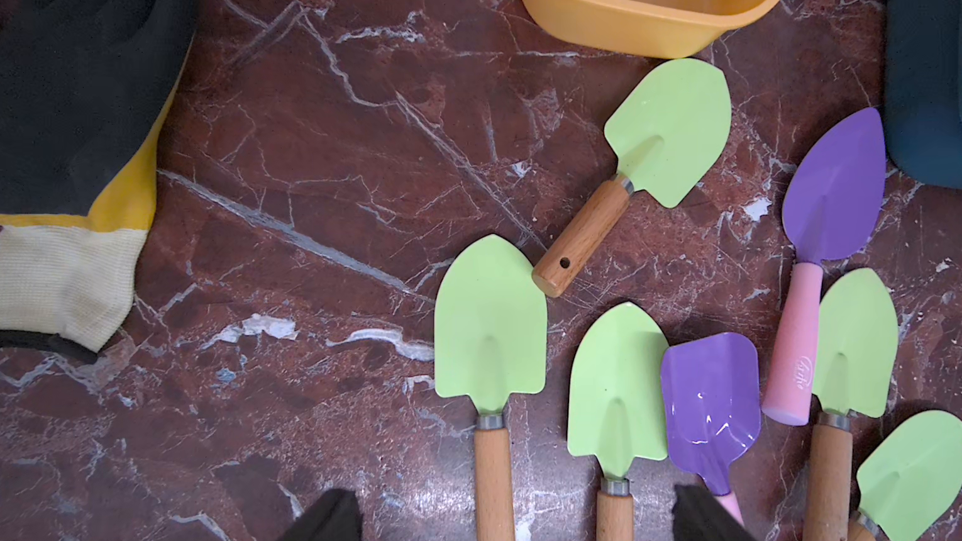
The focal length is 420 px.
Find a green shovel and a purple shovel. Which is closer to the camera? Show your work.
Green shovel: pixel (492, 323), depth ~ 27.5 cm
Purple shovel: pixel (836, 191), depth ~ 30.5 cm
Depths: 27.5 < 30.5
Closer to the camera: green shovel
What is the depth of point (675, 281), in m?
0.295
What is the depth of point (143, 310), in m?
0.252
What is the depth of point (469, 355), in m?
0.270
